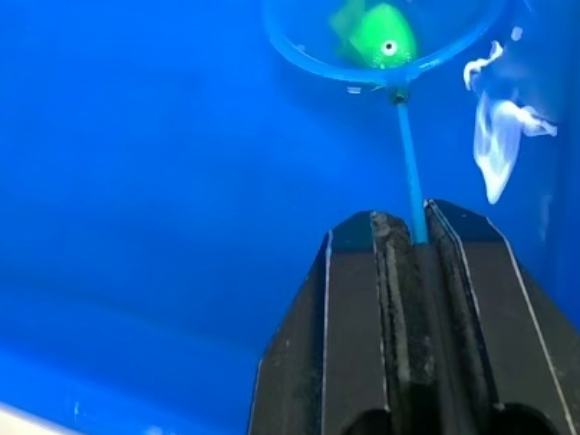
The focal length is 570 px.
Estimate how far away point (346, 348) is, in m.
0.060
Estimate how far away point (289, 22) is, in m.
0.171
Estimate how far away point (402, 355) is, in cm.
6.2
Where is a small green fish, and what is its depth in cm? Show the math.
Position in the image: (376, 35)
Endpoints: (350, 51), (390, 4)
Size in the image = √((390 − 350)² + (51 − 4)²) = 62 px
True size ≈ 1.7 cm
Distance = focal length × true size / size in the image = 570 × 1.7 / 62 = 15.6 cm
